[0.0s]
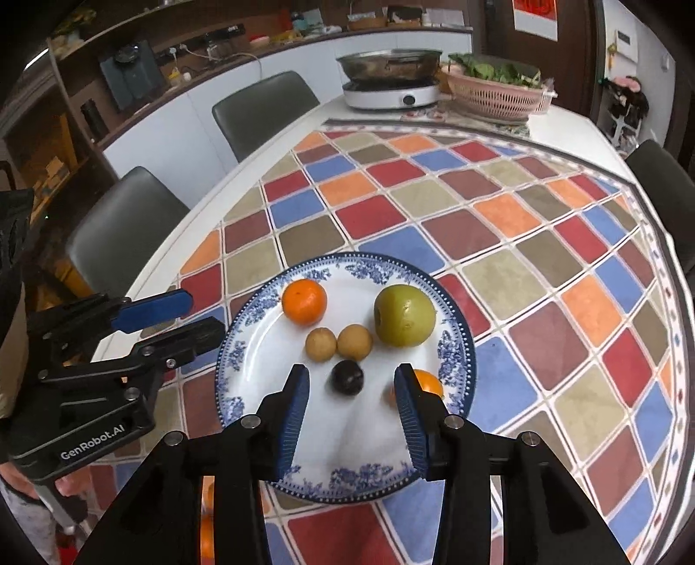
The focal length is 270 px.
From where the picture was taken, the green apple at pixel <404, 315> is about 18.0 cm away.
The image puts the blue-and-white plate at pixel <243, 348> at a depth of 23.0 cm.
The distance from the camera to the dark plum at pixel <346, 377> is 18.4 cm.
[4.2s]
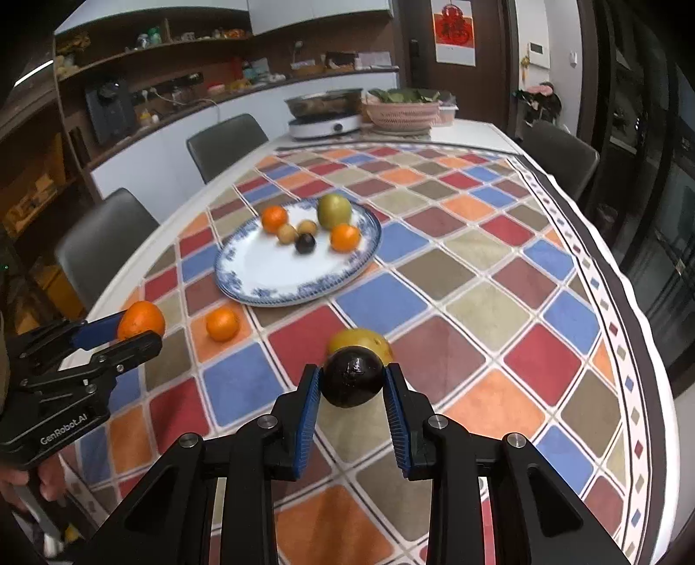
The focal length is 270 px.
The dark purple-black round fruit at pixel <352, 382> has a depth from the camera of 10.6 cm.
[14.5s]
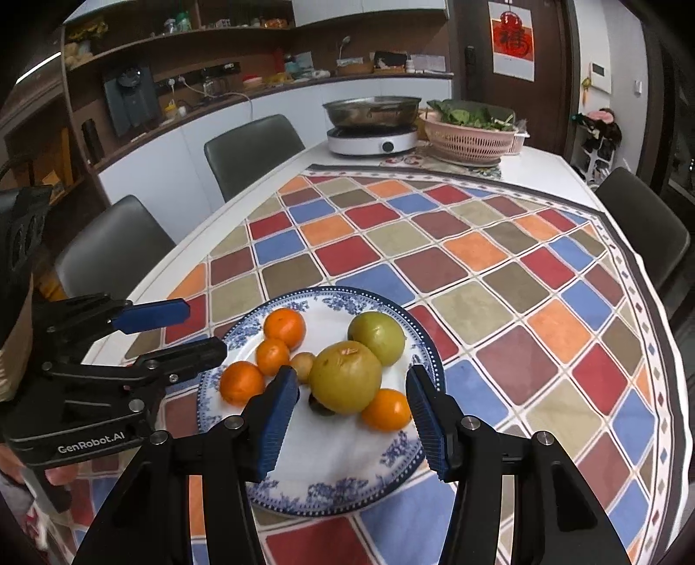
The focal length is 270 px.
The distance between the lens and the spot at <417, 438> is 17.1 cm.
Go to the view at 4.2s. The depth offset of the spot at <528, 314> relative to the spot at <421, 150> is -34.1 cm.
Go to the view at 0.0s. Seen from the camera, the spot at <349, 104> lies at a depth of 54.0 cm.
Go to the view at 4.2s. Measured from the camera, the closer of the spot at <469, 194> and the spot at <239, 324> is the spot at <239, 324>.
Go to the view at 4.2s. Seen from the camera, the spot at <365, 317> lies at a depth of 25.0 cm.
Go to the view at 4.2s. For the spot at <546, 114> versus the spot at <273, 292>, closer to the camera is the spot at <273, 292>.
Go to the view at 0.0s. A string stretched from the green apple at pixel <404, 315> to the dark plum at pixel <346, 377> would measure 5.9 cm.
